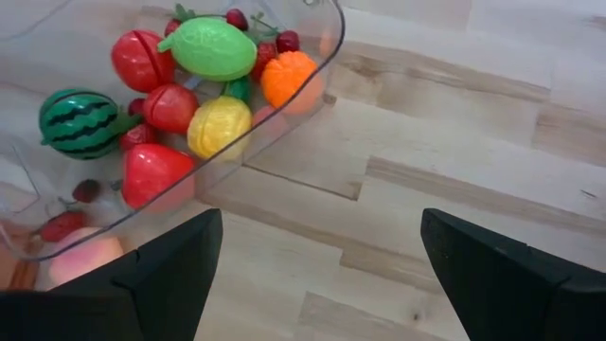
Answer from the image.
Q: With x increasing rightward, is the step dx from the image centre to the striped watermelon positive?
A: No.
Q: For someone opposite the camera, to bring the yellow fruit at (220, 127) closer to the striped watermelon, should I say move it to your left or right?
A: Right.
